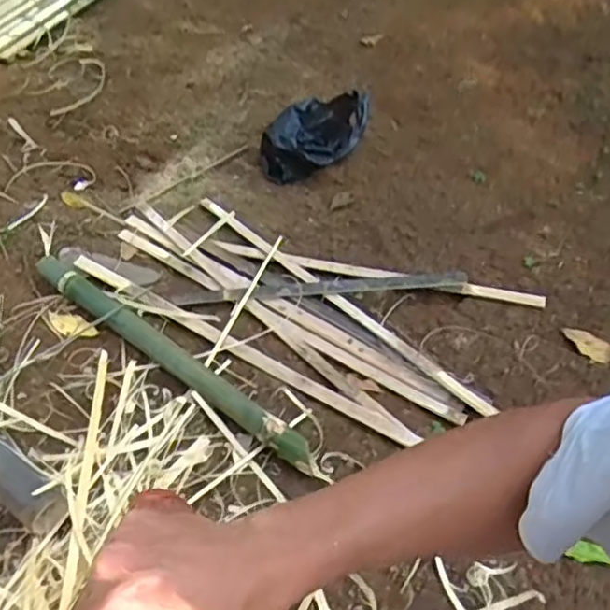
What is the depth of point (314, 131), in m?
1.307
